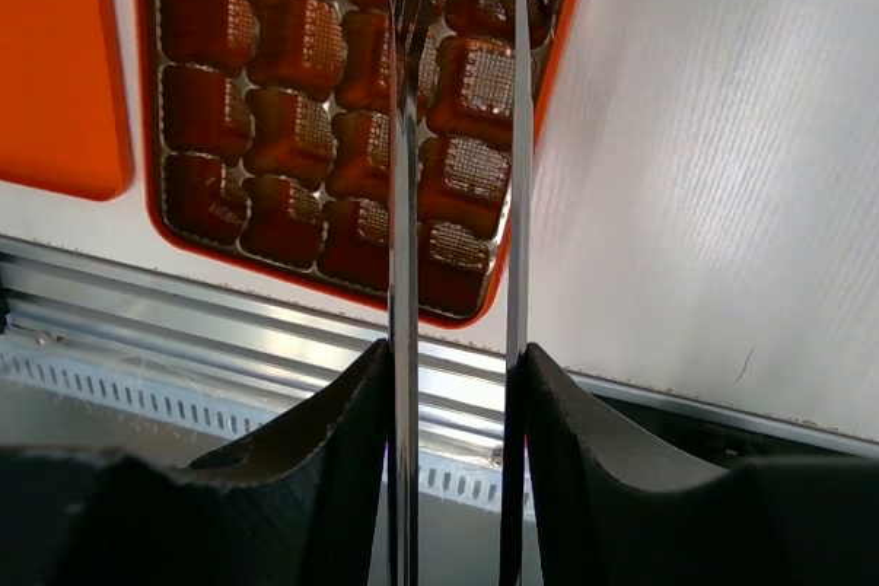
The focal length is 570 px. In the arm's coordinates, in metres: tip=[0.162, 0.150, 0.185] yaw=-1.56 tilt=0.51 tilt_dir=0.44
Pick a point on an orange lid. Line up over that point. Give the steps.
Orange lid: pixel (61, 96)
Where the gripper would land: (535, 189)
Gap right in the picture ≈ -0.281 m
Gap up in the picture ≈ 0.041 m
Picture right, in the arm's axes = (cos(yaw), sin(yaw)) = (cos(-1.56), sin(-1.56)) = (0.011, -1.000)
Picture up, in the arm's axes = (-sin(yaw), cos(yaw)) = (1.000, 0.011)
Move = gap right × picture right + gap up × picture up = -0.281 × (0.011, -1.000) + 0.041 × (1.000, 0.011) = (0.038, 0.281) m
New position = tip + move = (0.162, 0.150) + (0.038, 0.281) = (0.200, 0.431) m
Length of the move = √(0.038² + 0.281²) = 0.284 m
Lined up before the move (within 0.02 m)? 0.284 ≥ 0.02, so no
